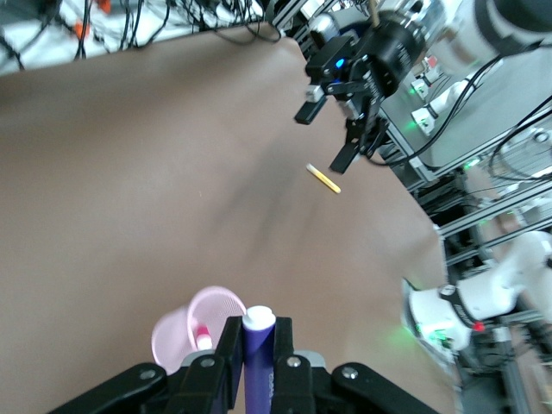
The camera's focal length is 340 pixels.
What's the camera depth reading for point (x=393, y=236)? A rough figure will do. Spell it out. -> Forty-two inches
Is point (x=329, y=222) at less than 14 inches from the camera? -> No
Depth order question: does point (x=451, y=383) come after point (x=297, y=336) going away from the camera? -> Yes
